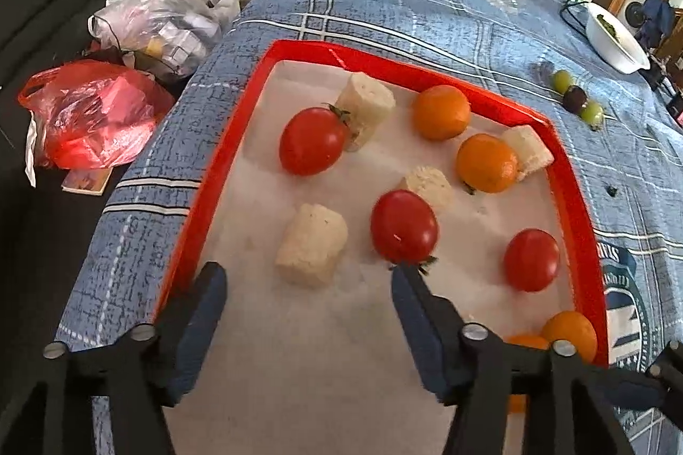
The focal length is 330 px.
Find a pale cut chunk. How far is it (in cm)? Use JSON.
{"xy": [312, 246], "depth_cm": 12.2}
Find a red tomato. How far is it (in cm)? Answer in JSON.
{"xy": [404, 226], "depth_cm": 12.5}
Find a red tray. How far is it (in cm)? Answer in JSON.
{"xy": [568, 199], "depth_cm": 15.8}
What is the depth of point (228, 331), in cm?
11.6
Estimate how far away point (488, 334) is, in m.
0.07
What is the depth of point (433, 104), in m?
0.17
